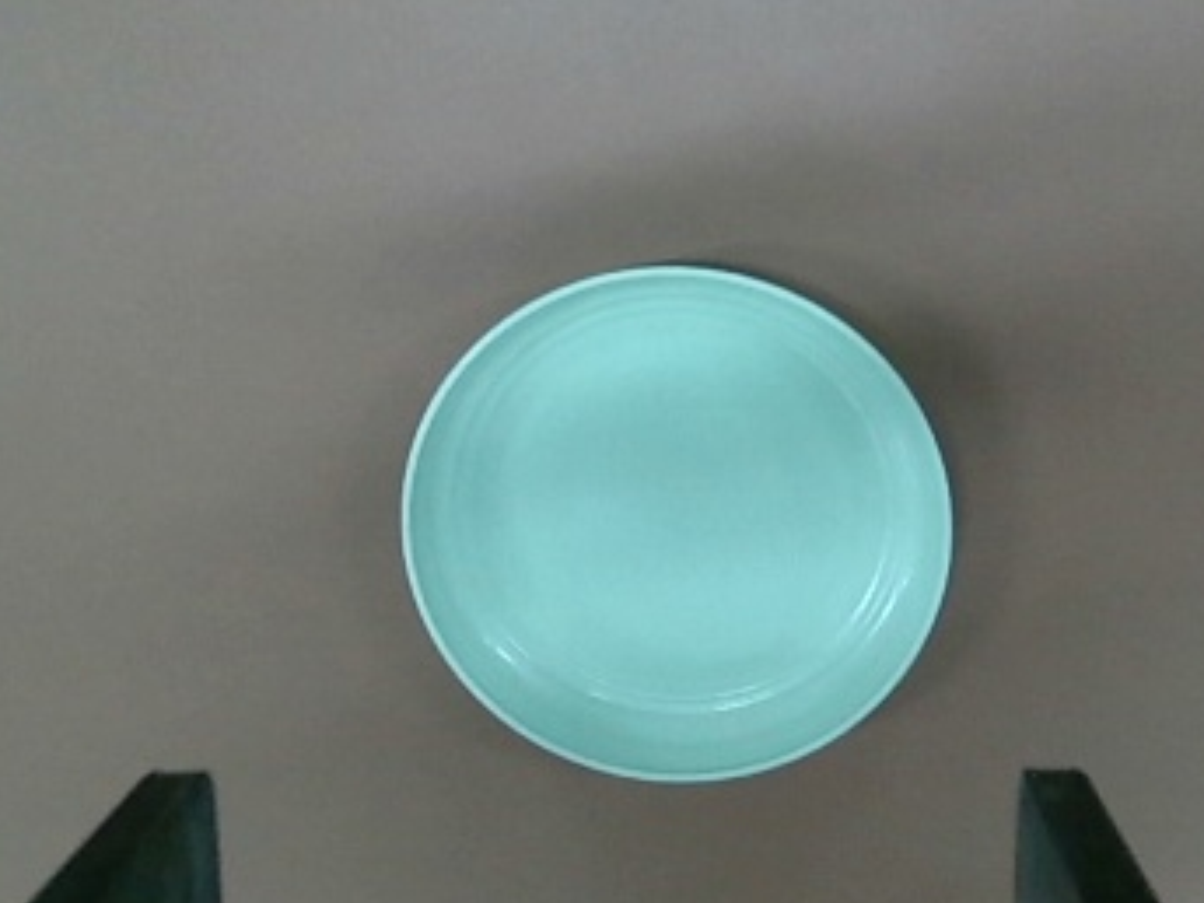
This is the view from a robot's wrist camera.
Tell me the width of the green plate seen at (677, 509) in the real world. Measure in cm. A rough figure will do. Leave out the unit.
19
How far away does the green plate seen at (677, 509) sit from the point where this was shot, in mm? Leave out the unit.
502
